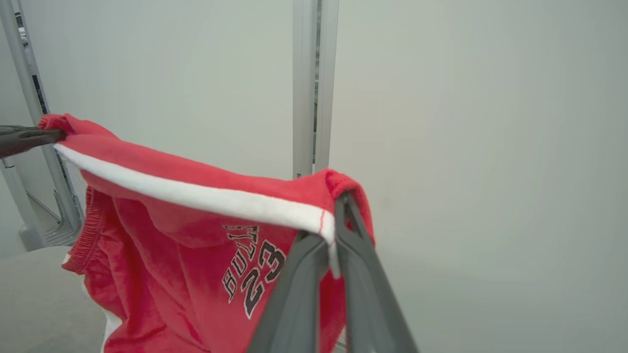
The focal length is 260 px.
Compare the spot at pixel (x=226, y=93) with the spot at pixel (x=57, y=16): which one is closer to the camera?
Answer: spot at pixel (x=226, y=93)
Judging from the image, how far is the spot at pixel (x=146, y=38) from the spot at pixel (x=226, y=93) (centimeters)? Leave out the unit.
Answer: 25.3
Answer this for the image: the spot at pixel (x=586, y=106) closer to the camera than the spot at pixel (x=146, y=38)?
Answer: Yes
